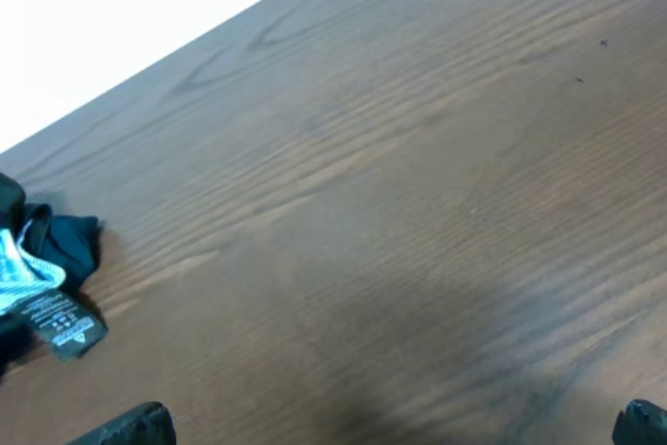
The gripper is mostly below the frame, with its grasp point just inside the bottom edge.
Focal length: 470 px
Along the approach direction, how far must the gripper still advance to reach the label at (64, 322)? 17.2 cm
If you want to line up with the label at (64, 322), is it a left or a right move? left
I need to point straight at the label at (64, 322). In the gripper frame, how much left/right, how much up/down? 20.7 cm to the left / 9.0 cm down
